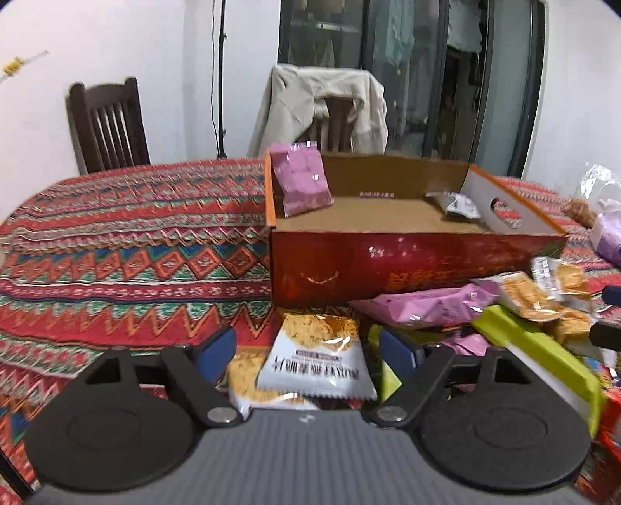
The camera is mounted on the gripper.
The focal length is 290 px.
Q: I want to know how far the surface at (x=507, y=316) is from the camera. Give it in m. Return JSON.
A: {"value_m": 0.170}
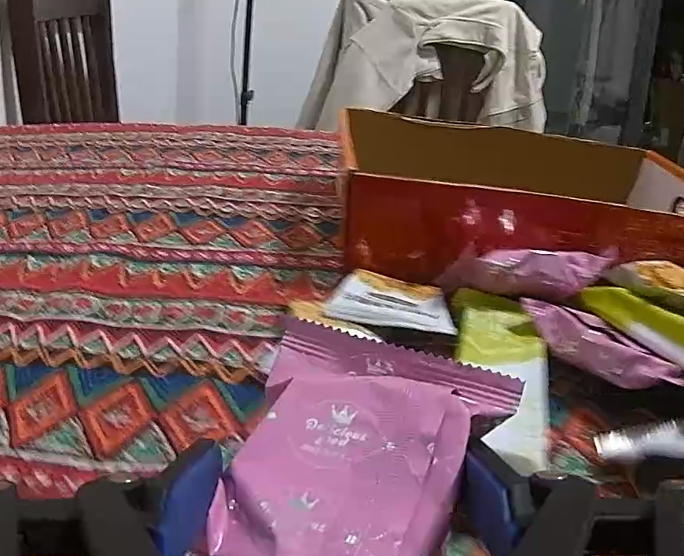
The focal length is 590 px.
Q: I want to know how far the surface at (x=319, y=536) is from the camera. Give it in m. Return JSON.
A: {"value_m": 0.117}
